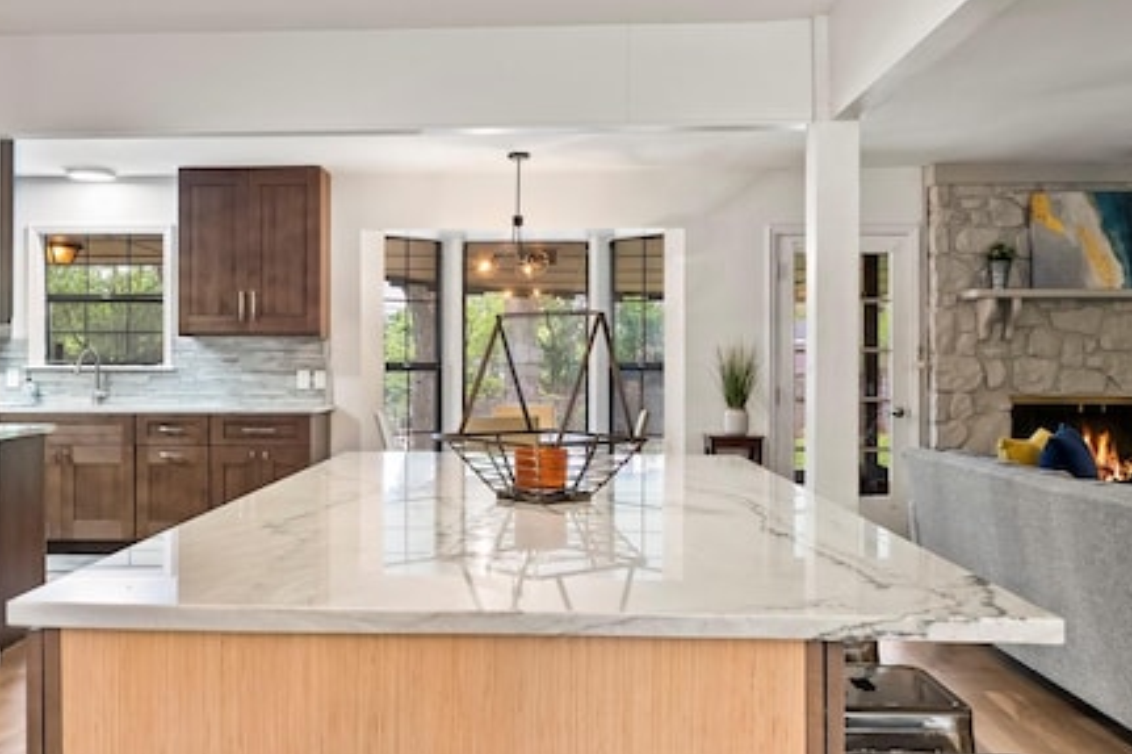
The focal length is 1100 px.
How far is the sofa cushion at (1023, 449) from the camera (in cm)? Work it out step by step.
Endpoints: (998, 442), (1047, 442)
Actual span ≈ 19.0 cm
Span in pixels = 1047 − 998 = 49 px
Distance from the camera = focal length × actual span ÷ span in pixels = 1100 × 19.0 ÷ 49 = 426.5 cm
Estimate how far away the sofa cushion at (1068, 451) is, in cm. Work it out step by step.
Endpoints: (1038, 463), (1096, 463)
Actual span ≈ 20.7 cm
Span in pixels = 1096 − 1038 = 58 px
Distance from the camera = focal length × actual span ÷ span in pixels = 1100 × 20.7 ÷ 58 = 392.6 cm
